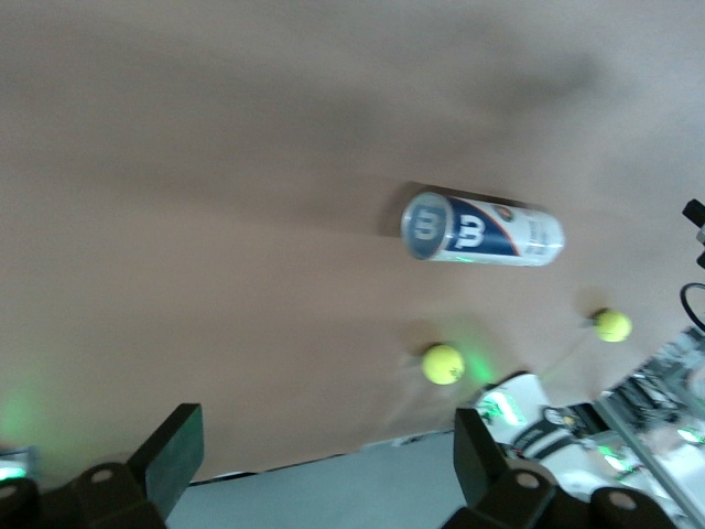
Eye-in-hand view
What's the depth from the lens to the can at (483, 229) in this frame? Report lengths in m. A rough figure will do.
Approximately 0.47 m.
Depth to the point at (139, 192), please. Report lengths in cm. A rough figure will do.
36 cm from the camera.
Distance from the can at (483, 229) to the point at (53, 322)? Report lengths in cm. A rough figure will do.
Estimated: 45 cm.
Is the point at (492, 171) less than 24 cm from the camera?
no
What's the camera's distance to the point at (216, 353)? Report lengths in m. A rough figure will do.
It's 0.54 m away.
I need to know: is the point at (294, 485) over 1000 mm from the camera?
no
